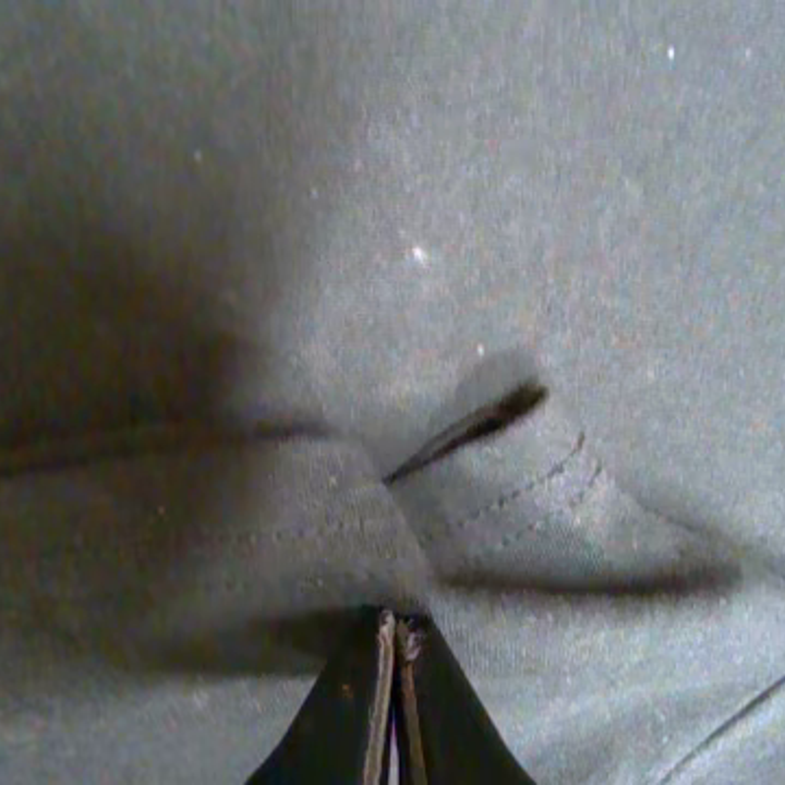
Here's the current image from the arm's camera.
fingertips to the grey garment @ (x=738, y=203): 9.7 cm
